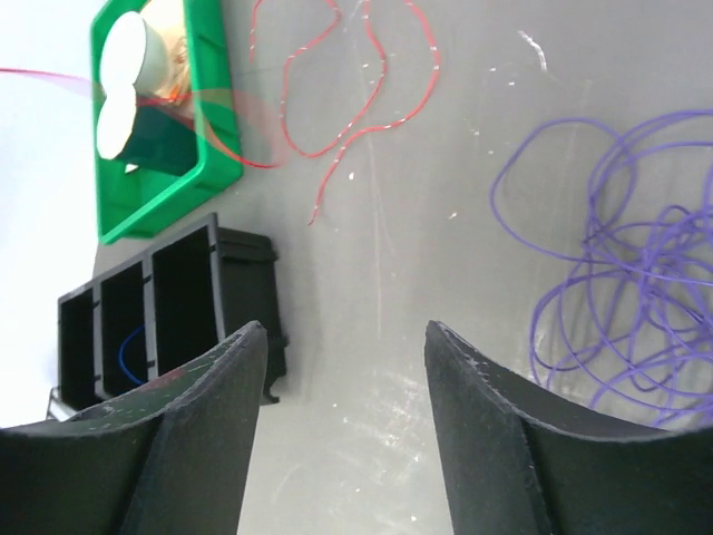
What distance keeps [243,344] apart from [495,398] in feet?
0.221

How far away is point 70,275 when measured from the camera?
76.4 cm

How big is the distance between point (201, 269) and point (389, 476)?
30.9cm

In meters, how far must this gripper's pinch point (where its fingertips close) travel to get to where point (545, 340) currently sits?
0.198

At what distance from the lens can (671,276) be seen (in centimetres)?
25.6

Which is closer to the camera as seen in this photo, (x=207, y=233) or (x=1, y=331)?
(x=207, y=233)

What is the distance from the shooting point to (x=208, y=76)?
500 millimetres

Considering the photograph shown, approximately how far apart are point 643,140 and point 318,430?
34.2cm

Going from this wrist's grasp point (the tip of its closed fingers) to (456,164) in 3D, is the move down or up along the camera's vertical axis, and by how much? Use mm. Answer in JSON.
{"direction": "up", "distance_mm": 105}

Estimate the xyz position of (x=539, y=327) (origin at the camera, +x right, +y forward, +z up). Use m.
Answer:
(0.125, 0.297, -0.038)

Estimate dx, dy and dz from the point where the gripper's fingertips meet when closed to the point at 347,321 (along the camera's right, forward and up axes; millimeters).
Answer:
(-5, 247, -25)

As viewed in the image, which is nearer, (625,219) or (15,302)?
(625,219)

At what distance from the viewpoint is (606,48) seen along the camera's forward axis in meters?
0.289

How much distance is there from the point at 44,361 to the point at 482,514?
887 mm

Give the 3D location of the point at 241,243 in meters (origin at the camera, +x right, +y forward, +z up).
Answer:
(-0.110, 0.415, 0.026)

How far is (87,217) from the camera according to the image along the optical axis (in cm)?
77.1

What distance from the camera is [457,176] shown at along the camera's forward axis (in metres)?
0.345

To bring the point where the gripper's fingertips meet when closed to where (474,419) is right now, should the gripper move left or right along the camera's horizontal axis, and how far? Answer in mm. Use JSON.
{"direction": "right", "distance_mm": 29}

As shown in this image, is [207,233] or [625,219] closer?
[625,219]

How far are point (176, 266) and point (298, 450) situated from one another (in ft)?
0.776

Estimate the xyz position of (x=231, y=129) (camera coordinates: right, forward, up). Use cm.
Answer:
(-14.6, 50.5, 16.4)

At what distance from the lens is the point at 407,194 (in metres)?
0.371

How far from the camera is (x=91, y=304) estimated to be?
593 millimetres

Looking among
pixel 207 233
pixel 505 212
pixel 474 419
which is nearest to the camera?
pixel 474 419

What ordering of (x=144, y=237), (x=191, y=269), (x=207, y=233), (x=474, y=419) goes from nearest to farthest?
(x=474, y=419)
(x=207, y=233)
(x=191, y=269)
(x=144, y=237)

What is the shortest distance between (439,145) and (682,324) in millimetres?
210

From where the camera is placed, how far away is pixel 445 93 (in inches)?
14.12
